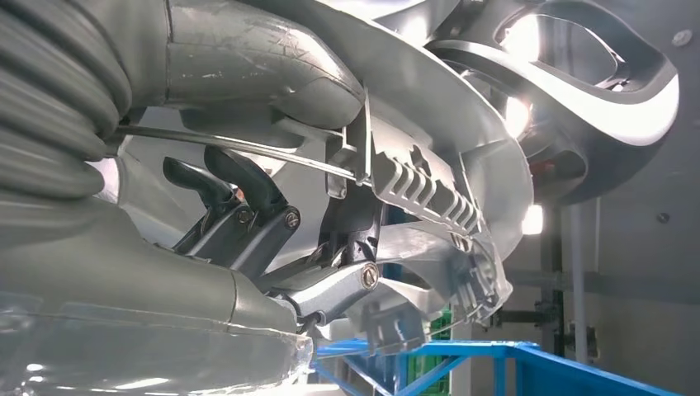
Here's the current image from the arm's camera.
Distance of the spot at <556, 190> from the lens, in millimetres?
263 mm
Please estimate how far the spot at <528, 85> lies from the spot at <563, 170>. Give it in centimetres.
7.1 cm
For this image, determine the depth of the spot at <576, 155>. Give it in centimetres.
24.7 cm
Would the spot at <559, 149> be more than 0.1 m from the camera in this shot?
yes
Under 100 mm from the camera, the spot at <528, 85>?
no
